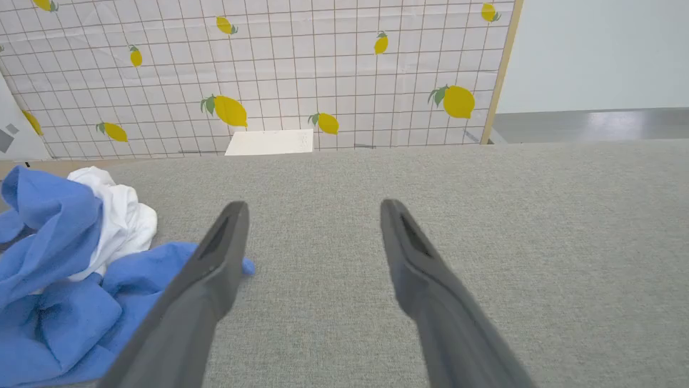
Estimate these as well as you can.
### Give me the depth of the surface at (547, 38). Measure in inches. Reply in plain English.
The depth of the surface at (547, 38) is 40.5 inches.

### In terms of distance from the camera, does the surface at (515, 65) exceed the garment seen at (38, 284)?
Yes

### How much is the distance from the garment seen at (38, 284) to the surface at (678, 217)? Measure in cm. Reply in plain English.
Going straight from the garment seen at (38, 284) to the surface at (678, 217) covers 48.8 centimeters.

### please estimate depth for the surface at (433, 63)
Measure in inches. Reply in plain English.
The distance from the camera to the surface at (433, 63) is 33.9 inches.

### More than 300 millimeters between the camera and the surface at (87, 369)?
No

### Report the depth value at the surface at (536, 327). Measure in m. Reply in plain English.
The surface at (536, 327) appears at a camera distance of 0.239 meters.

